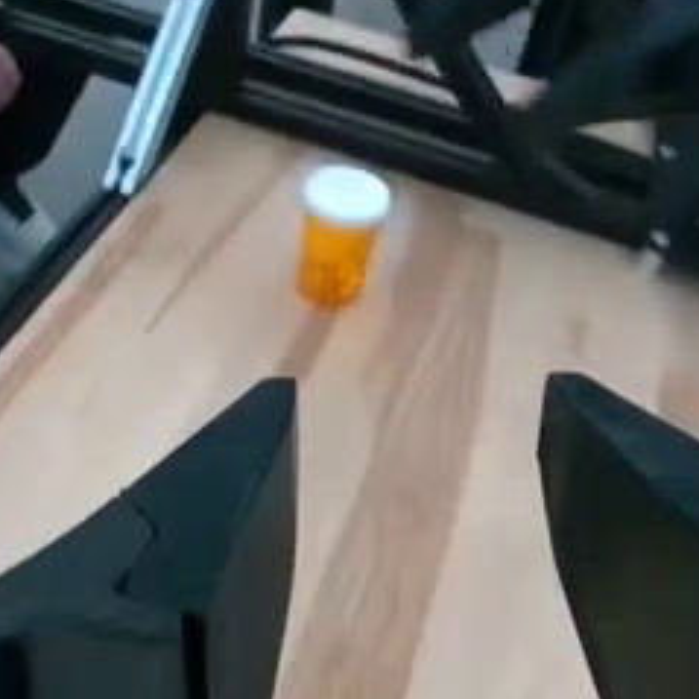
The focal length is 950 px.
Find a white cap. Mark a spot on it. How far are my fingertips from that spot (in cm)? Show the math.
Where the fingertips would meet: pixel (423, 416), depth ≈ 10.9 cm
White cap: pixel (349, 194), depth ≈ 49.5 cm
Ahead = object depth − fingertip depth = 49.5 − 10.9 = 38.6 cm
Right of the fingertips ≈ -0.1 cm
Down from the fingertips ≈ -5.1 cm
Distance = √(ahead² + right² + down²) = √(38.6² + (-0.1)² + (-5.1)²) = 38.9 cm
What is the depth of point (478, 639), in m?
0.389
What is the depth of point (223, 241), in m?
0.553
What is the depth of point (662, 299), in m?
0.576
